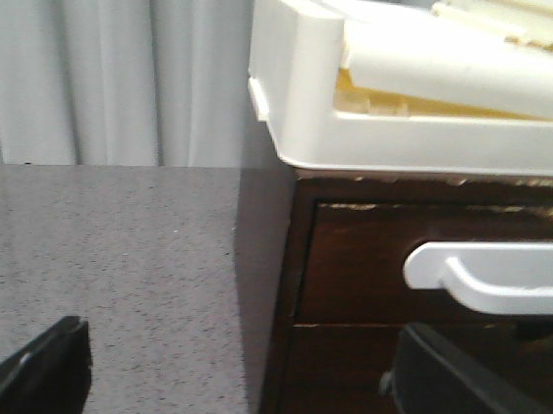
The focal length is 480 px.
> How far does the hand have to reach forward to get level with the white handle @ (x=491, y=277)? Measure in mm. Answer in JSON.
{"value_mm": 143}
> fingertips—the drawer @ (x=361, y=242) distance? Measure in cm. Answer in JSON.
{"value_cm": 16.1}
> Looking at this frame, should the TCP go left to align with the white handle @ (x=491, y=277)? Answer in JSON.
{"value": false}
